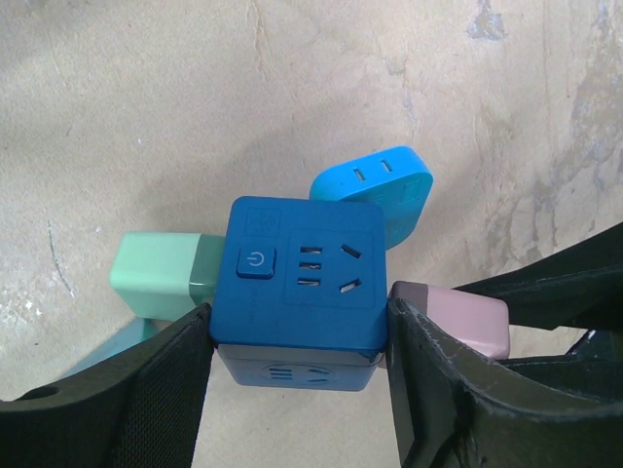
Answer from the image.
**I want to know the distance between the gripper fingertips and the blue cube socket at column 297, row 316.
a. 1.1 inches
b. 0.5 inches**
b. 0.5 inches

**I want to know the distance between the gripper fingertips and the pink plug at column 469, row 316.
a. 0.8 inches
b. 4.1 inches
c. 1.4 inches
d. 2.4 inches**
d. 2.4 inches

